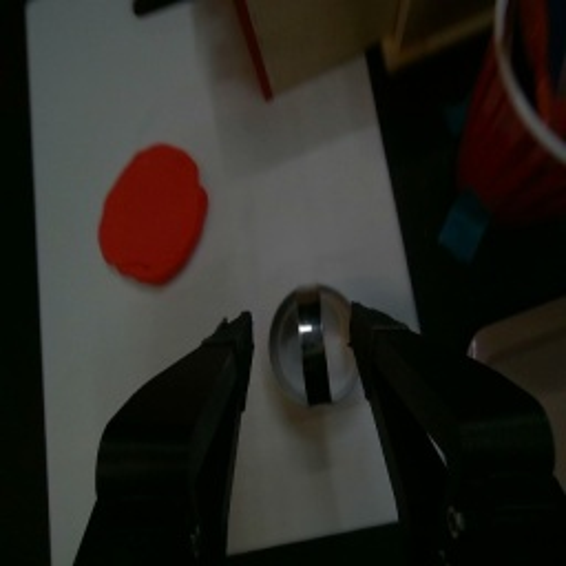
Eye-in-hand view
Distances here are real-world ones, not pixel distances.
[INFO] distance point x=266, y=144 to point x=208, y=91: 5.8 centimeters
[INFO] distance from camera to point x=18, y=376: 26.7 centimeters
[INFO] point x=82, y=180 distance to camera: 27.7 centimeters
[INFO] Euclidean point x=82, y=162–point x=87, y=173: 0.9 centimeters
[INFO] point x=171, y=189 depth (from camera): 25.6 centimeters
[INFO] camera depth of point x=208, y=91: 26.8 centimeters
